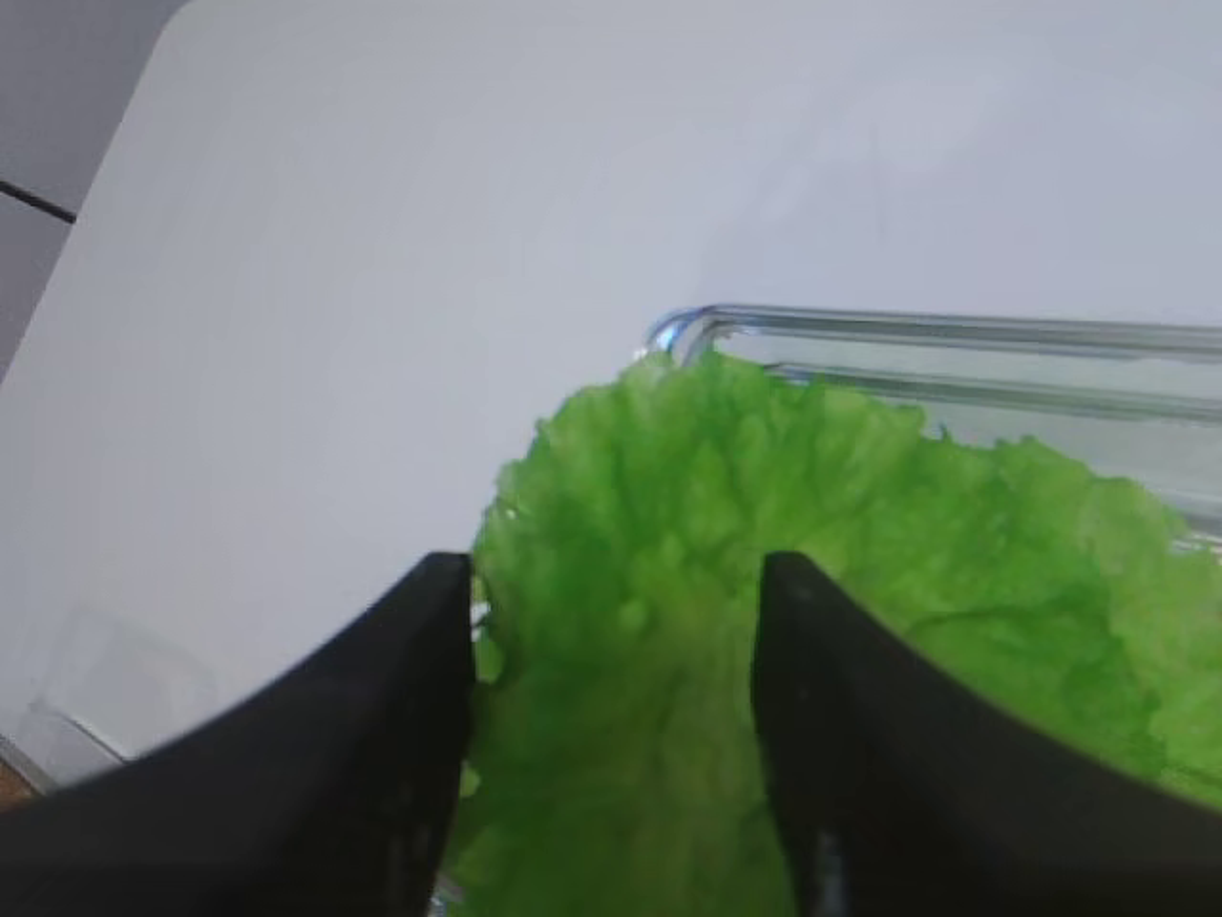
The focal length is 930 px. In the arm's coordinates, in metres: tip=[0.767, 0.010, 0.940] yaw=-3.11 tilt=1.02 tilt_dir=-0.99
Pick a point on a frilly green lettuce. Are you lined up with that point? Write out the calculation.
Frilly green lettuce: at (860, 507)
Going straight down, the gripper lands at: (743, 657)
Offset right in the picture ≈ 0.014 m
Offset up in the picture ≈ 0.026 m
Picture right, in the arm's axes = (cos(yaw), sin(yaw)) = (cos(-3.11), sin(-3.11)) = (-1.000, -0.032)
Picture up, in the arm's axes = (-sin(yaw), cos(yaw)) = (0.032, -1.000)
Move = offset right * picture right + offset up * picture up = 0.014 * (-1.000, -0.032) + 0.026 * (0.032, -1.000) = (-0.013, -0.026) m
New position = tip + move = (0.767, 0.010) + (-0.013, -0.026) = (0.754, -0.016) m
Distance to move = sqrt((-0.013)^2 + (-0.026)^2) = 0.029 m
Lined up (within 0.02 m)? 0.029 >= 0.02, so no
